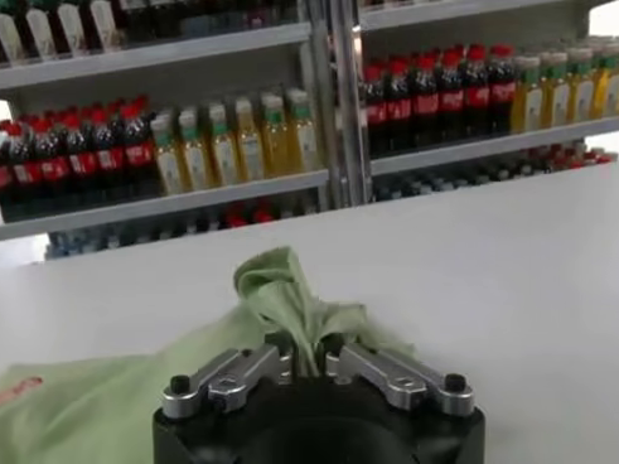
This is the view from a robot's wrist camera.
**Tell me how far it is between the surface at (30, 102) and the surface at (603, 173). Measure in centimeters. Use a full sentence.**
The vector from the surface at (30, 102) to the surface at (603, 173) has a length of 146.6 centimeters.

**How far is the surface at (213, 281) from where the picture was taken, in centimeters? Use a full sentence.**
In camera coordinates, the surface at (213, 281) has a depth of 43.3 centimeters.

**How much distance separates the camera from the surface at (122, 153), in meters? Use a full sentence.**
The distance between the lens and the surface at (122, 153) is 1.025 meters.

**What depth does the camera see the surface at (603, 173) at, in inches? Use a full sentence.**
In this image, the depth of the surface at (603, 173) is roughly 23.6 inches.

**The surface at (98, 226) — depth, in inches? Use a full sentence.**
The surface at (98, 226) lies at roughly 49.1 inches from the camera.

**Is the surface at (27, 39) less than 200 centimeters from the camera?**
yes

